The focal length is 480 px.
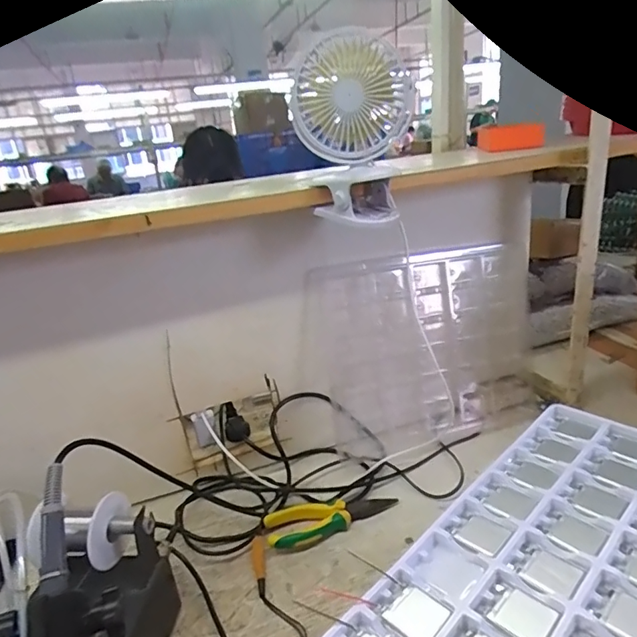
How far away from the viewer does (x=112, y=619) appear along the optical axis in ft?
0.981

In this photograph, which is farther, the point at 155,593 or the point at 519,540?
the point at 155,593

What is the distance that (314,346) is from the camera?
2.040ft

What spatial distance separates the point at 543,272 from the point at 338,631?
83.5cm

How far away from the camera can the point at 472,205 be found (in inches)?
29.59

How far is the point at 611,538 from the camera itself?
0.309 m

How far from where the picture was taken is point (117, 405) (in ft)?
1.897

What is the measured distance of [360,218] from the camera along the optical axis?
47.7 cm

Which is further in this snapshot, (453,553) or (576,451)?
(576,451)

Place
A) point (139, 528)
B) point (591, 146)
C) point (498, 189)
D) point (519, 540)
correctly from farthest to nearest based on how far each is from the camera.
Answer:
point (498, 189) > point (591, 146) > point (139, 528) > point (519, 540)

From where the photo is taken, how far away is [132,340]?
1.864 feet

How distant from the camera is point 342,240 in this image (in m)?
0.605

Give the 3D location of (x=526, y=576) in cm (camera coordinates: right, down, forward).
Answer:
(12.7, 15.7, 29.5)

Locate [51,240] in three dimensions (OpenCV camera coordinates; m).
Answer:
(-0.243, -0.071, 0.440)

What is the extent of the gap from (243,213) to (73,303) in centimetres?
20.2

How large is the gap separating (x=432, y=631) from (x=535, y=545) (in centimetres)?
9.4

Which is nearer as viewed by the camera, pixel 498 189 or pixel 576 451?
pixel 576 451

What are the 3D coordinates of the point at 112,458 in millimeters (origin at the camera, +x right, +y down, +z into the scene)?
(-235, 159, 552)

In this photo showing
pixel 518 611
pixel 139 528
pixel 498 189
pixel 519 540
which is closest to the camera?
pixel 518 611

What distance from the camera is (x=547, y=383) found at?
0.728m

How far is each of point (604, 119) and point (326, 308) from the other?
384 mm

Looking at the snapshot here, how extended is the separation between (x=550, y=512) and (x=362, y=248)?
0.382 metres

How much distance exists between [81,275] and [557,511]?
459 millimetres
